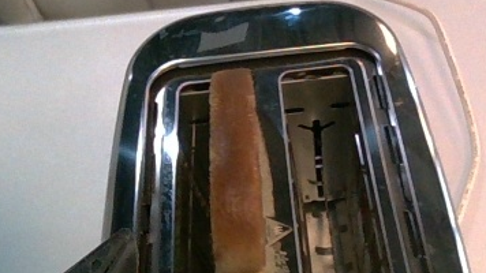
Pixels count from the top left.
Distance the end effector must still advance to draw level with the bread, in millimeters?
81
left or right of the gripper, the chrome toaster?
left
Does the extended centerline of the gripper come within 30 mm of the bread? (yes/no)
no
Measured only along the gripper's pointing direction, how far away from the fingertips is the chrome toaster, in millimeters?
102
